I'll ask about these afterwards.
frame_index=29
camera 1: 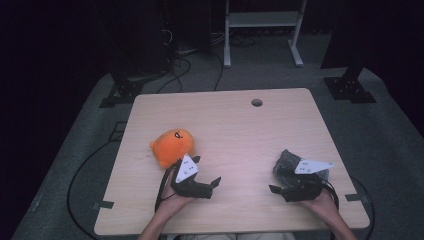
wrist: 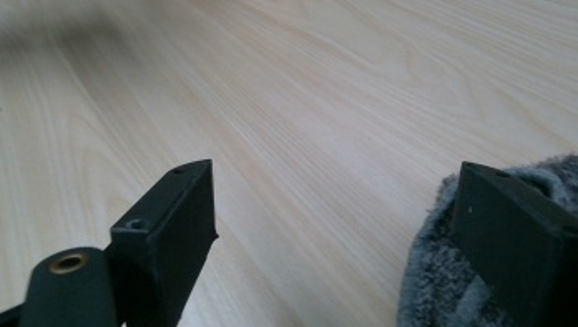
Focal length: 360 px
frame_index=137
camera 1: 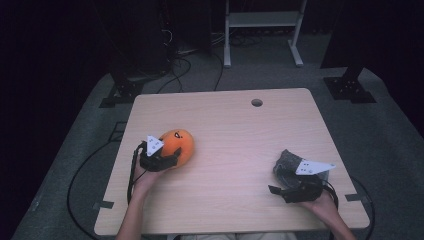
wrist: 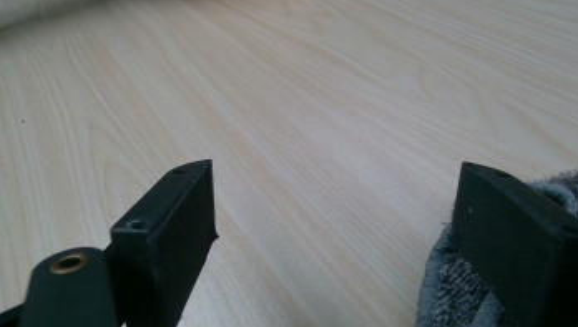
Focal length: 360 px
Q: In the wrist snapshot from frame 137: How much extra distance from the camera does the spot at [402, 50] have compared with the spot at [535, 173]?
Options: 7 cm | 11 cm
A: 7 cm
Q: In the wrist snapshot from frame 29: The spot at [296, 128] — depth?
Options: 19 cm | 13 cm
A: 19 cm
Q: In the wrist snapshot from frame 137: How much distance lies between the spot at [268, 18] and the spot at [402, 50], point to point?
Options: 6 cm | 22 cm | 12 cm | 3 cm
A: 12 cm
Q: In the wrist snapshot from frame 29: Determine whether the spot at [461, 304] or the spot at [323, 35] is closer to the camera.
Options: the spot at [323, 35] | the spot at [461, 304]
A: the spot at [461, 304]
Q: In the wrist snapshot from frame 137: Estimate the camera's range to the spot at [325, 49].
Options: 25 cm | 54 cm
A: 25 cm
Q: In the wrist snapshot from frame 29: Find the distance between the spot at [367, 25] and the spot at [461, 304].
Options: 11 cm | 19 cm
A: 19 cm
